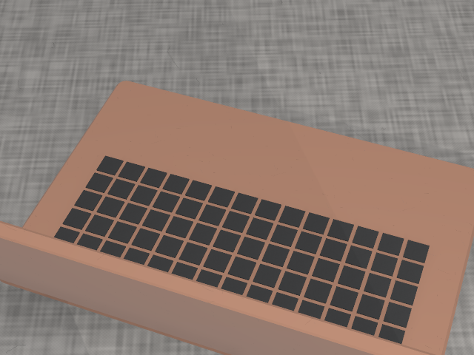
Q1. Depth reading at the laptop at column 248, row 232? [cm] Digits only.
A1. 65.0

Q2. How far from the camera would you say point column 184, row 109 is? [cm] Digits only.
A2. 73.7

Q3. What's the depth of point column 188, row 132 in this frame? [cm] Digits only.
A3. 71.9

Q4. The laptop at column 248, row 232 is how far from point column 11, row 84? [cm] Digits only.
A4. 27.4

